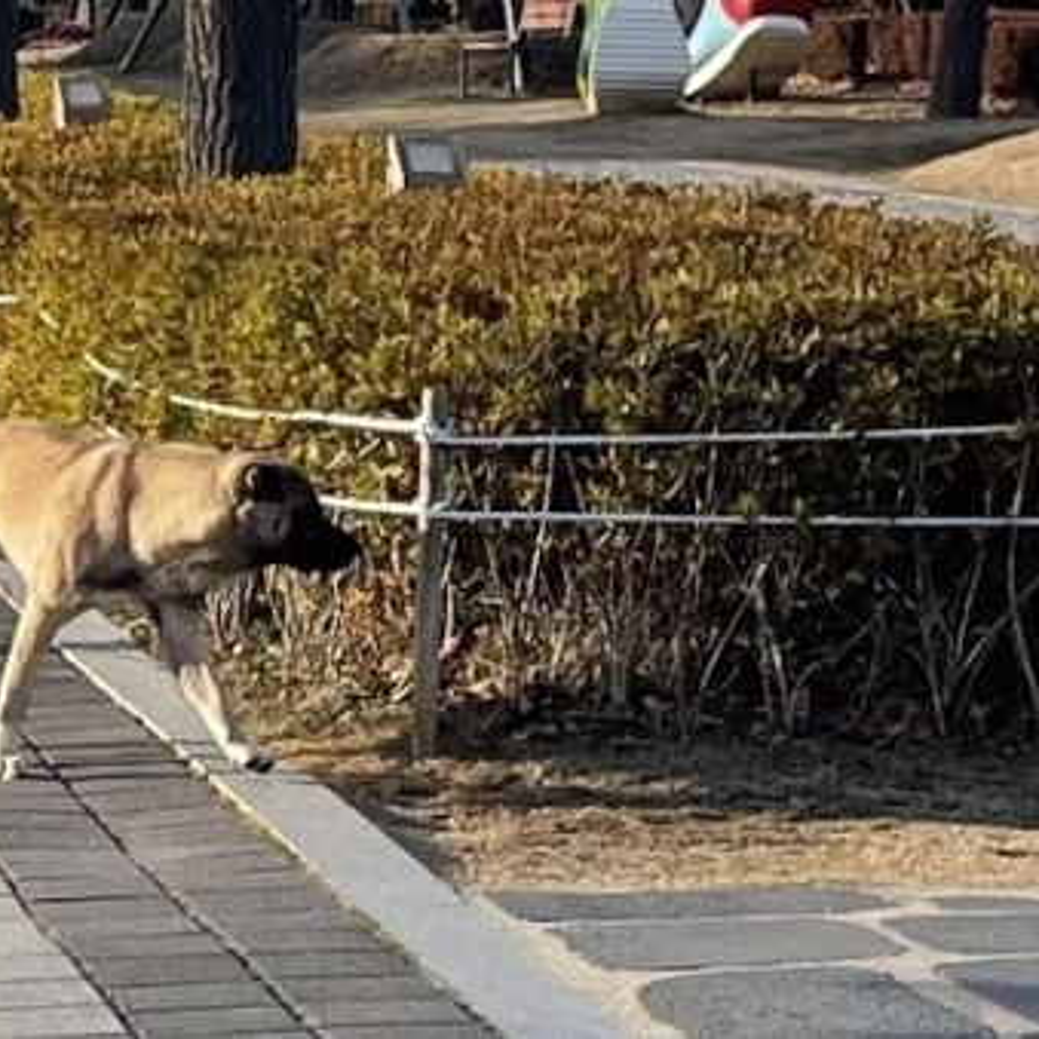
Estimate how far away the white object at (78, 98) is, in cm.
1407.8
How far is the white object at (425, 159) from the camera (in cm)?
1040.6
